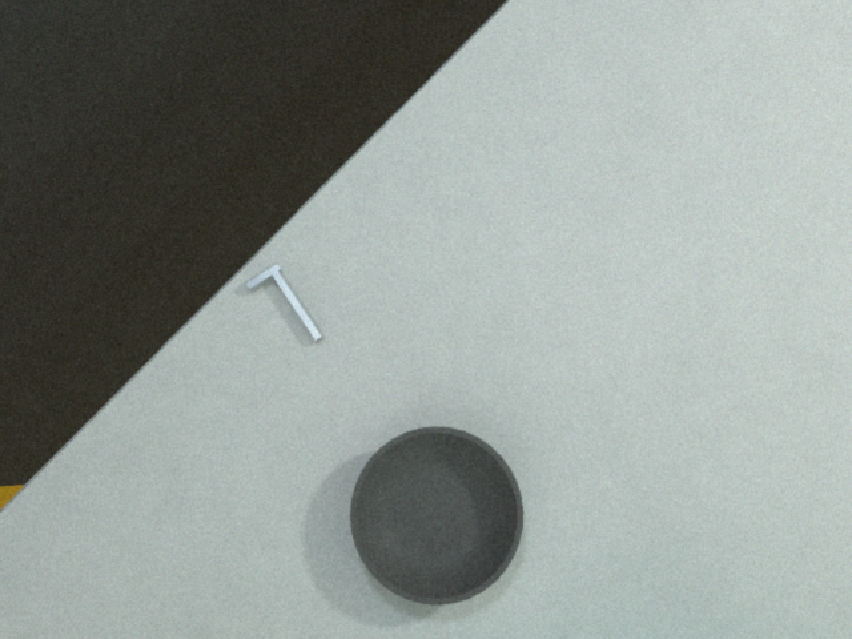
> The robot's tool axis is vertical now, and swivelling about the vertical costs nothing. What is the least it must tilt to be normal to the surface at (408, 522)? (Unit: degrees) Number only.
0
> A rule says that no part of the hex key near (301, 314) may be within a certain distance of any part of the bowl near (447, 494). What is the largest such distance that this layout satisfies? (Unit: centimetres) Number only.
6.6
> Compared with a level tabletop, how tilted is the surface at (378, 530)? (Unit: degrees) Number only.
43
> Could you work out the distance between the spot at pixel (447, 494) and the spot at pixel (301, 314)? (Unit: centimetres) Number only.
11.9
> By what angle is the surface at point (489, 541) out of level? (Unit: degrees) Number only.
42
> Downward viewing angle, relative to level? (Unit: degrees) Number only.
80
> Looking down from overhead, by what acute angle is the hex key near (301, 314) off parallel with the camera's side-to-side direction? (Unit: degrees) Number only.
56
